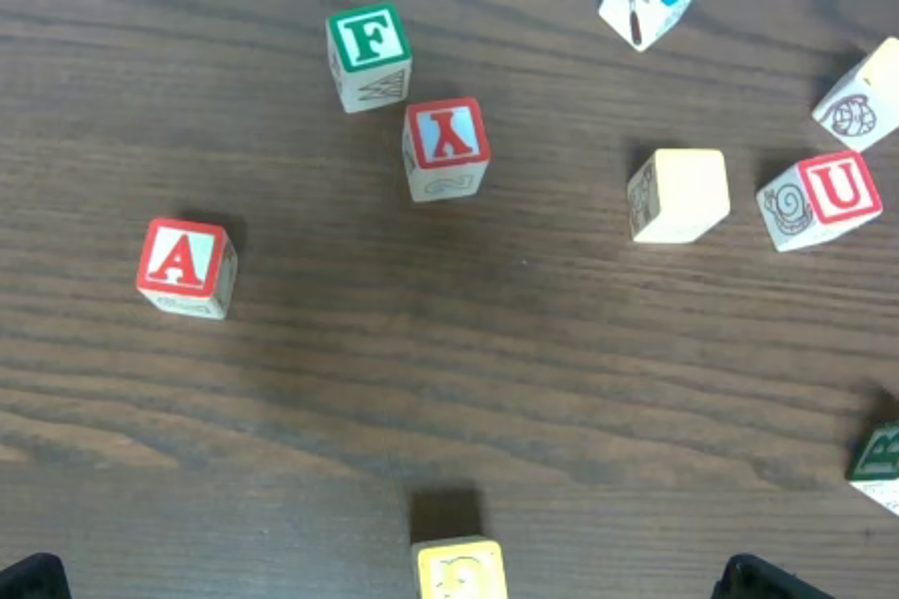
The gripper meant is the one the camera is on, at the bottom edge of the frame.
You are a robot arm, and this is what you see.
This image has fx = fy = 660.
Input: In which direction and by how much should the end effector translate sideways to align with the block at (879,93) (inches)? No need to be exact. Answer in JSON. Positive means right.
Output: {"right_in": 8}
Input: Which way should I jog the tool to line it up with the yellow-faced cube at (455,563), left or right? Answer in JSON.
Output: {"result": "right"}
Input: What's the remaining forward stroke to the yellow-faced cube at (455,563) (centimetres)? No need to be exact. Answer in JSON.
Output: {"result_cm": 11}
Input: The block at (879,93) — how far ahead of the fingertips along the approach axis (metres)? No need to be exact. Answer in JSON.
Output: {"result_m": 0.23}
